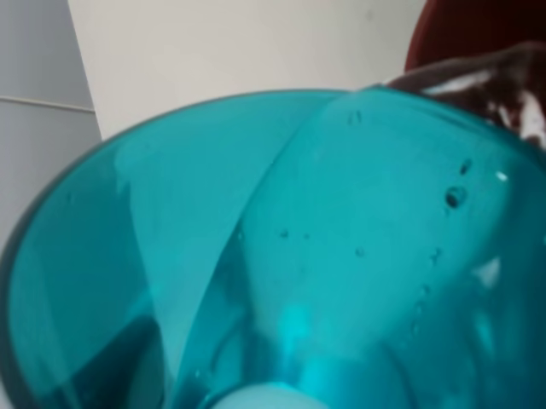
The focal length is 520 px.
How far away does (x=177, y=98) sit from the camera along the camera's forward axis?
13.52 inches

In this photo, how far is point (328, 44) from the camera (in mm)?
255

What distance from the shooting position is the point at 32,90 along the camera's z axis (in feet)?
1.747

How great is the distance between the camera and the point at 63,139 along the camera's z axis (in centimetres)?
53.5

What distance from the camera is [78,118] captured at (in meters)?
0.556

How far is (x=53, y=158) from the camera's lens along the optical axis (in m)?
0.520

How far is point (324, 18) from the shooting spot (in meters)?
0.254

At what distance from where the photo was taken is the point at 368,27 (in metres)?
0.238

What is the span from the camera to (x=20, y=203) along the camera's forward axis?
48.5cm
